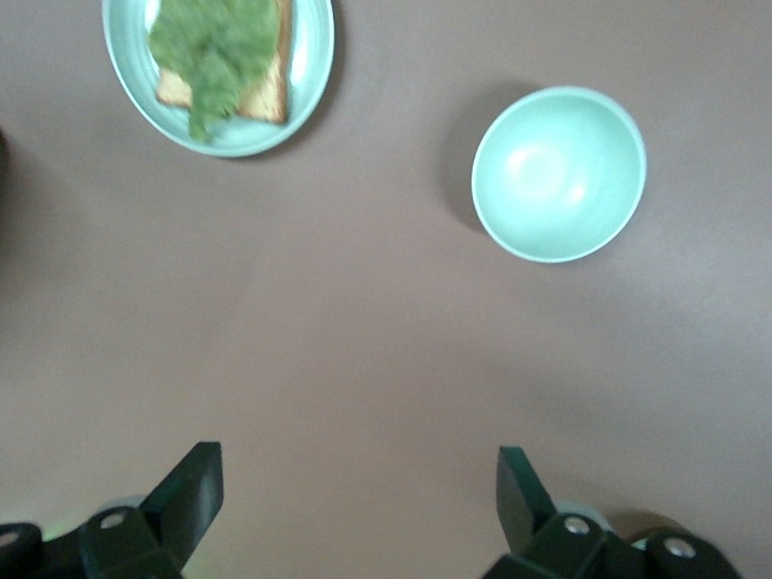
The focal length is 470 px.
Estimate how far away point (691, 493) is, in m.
0.499
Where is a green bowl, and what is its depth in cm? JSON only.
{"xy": [559, 169], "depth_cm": 41.0}
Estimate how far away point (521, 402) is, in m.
0.487
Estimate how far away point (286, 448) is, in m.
0.528
